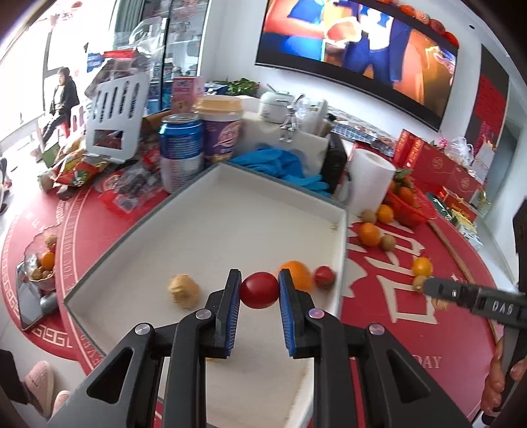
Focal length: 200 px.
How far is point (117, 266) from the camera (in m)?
0.160
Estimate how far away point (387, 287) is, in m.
0.211
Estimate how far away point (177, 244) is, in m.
0.209
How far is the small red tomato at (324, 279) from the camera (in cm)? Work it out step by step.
Actual size ≈ 2.4 cm
Endpoints: (324, 265), (324, 289)
Size in the image = 289 - 265 = 24 px
Distance from the camera = focal length × actual size / size in the image = 200 × 2.4 / 24 = 20.0 cm
